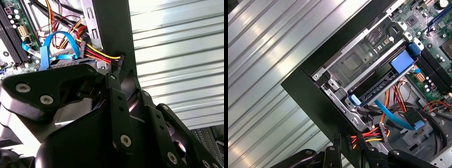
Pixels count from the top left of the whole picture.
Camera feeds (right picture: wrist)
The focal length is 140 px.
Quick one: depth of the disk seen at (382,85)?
201 mm
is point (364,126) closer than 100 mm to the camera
No
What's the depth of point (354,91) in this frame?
197 mm
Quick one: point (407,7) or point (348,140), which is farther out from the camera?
Point (407,7)
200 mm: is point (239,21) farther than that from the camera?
Yes
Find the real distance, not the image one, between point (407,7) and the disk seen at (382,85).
234 mm
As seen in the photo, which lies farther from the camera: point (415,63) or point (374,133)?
Point (415,63)
